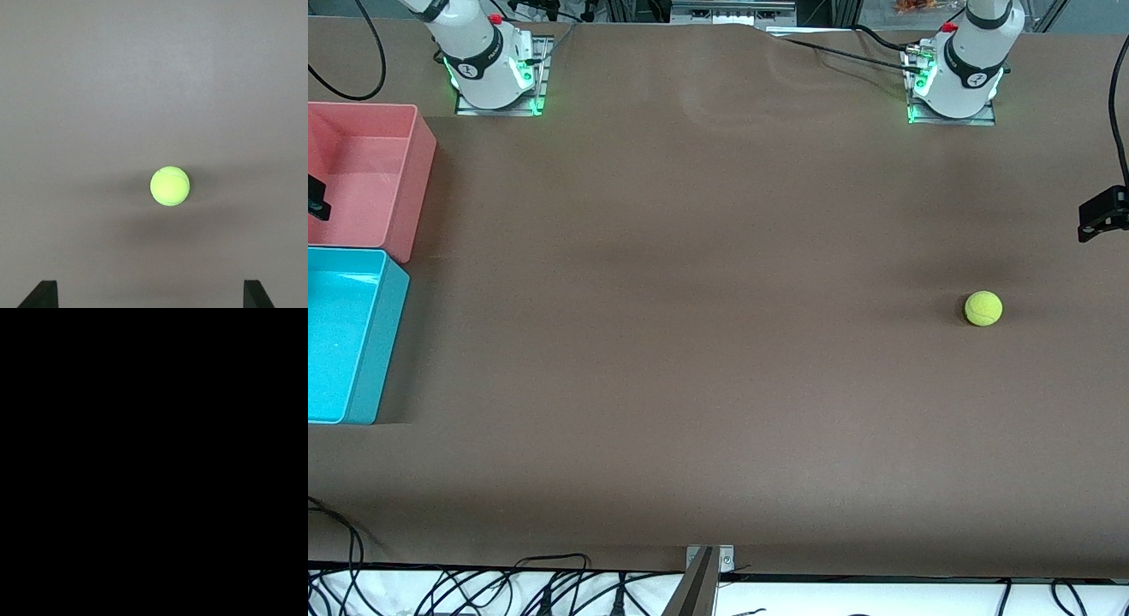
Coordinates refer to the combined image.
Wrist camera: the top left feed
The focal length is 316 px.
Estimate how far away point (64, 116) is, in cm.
54.6
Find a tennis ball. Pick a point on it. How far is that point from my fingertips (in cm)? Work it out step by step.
Where the fingertips would meet: pixel (151, 286), depth: about 16.4 cm
Tennis ball: pixel (170, 186), depth: about 48.0 cm
Ahead = object depth - fingertip depth = 48.0 - 16.4 = 31.6 cm
Right of the fingertips: about 0.8 cm
Down from the fingertips: about -3.4 cm
Distance = sqrt(ahead^2 + right^2 + down^2) = sqrt(31.6^2 + 0.8^2 + (-3.4)^2) = 31.8 cm
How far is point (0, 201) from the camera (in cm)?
57.6
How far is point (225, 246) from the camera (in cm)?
58.2
